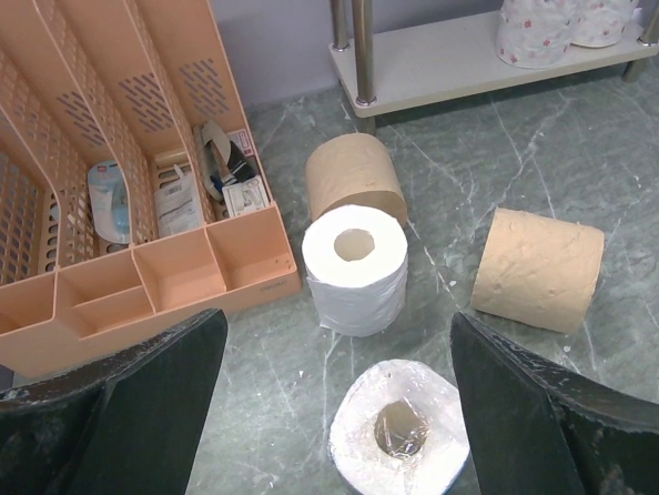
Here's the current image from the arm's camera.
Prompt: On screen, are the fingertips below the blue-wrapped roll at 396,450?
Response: No

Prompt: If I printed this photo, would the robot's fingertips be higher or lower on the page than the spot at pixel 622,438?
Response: Higher

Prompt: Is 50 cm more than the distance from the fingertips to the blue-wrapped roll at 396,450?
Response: Yes

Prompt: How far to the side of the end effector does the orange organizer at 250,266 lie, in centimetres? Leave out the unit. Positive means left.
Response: +13.5

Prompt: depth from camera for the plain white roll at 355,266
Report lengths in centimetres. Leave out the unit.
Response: 41.9

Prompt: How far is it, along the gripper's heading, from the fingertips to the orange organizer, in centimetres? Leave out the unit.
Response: 27.3

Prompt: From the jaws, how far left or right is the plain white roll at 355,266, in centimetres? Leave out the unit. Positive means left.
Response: +0.2

